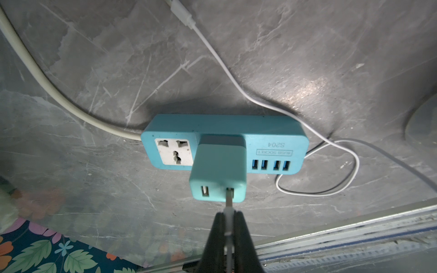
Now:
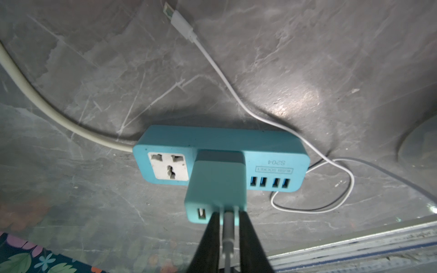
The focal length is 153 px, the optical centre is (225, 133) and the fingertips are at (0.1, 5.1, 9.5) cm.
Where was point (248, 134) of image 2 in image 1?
[248, 119]
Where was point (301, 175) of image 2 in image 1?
[301, 156]
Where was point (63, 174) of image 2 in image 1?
[77, 161]
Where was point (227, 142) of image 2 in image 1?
[229, 127]
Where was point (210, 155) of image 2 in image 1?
[212, 139]
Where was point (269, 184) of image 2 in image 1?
[270, 167]
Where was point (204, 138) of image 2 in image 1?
[207, 123]
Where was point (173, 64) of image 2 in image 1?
[177, 46]
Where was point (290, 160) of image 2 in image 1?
[289, 142]
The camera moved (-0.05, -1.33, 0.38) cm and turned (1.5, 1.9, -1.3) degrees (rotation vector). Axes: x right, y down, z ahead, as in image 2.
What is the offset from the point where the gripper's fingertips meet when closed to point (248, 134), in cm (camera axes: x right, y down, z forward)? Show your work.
Match in image 1: (248, 119)
Lens distortion: small, but non-square pixels can throw off triangulation
Depth ≈ 14.7 cm
Right of the camera = (x − centre x) × depth ÷ focal length = (248 − 225) × 14.7 ÷ 153 = 2.2 cm
Down from the camera = (y − centre y) × depth ÷ focal length = (134 − 133) × 14.7 ÷ 153 = 0.1 cm
Offset = (right, down, depth) − fingertips = (2.2, 0.1, 14.7) − (0.1, 5.1, 9.5) = (2.1, -5.0, 5.2) cm
If I closed now, would that point be between the fingertips? no
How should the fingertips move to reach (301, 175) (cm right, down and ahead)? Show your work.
Match in image 1: (301, 156)
Lens distortion: small, but non-square pixels can throw off triangulation
Depth ≈ 13.9 cm
Right of the camera ≈ 6.9 cm
Down from the camera ≈ 3.5 cm
Offset = (right, down, depth) − fingertips = (6.9, 3.5, 13.9) − (0.1, 5.1, 9.5) = (6.8, -1.6, 4.4) cm
If I closed now, would that point be between the fingertips? no
